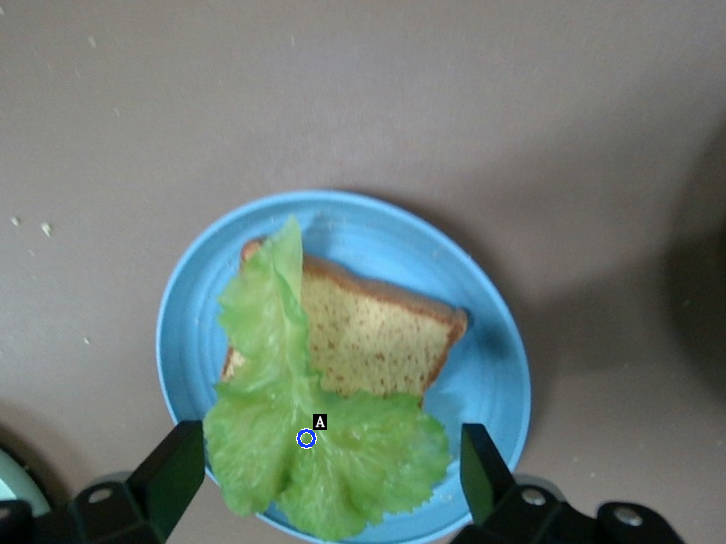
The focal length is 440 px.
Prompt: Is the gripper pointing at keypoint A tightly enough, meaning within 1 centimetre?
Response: No

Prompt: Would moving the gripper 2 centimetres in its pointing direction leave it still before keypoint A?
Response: Yes

